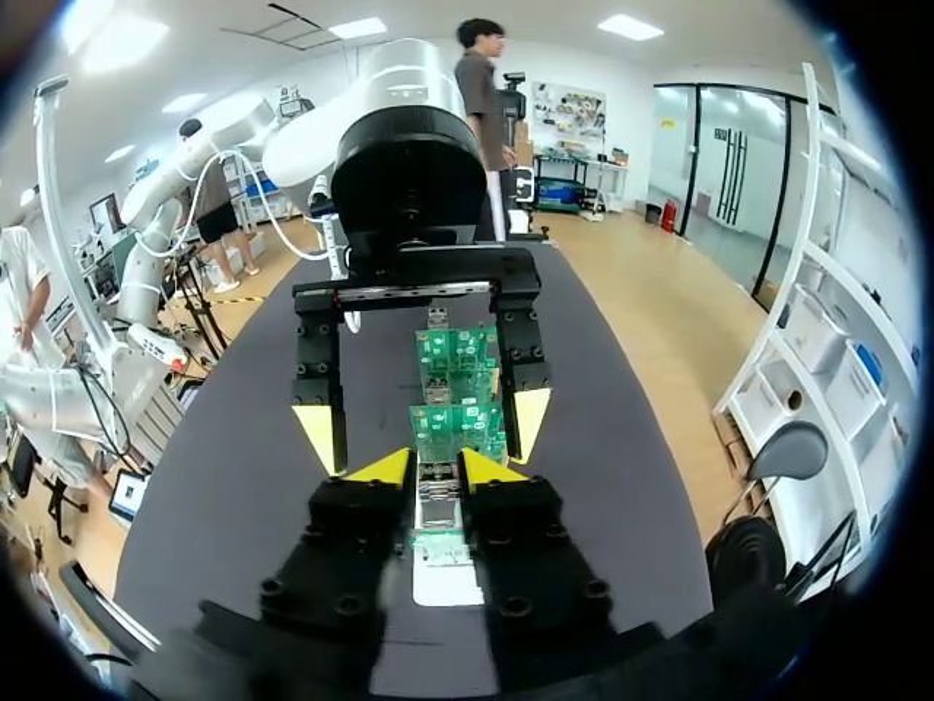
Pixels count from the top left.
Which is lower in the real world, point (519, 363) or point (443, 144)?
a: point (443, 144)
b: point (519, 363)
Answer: b
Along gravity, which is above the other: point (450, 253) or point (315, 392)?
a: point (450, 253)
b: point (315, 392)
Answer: a
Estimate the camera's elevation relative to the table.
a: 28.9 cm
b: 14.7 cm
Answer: a
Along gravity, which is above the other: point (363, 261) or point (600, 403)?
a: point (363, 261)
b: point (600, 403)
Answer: a
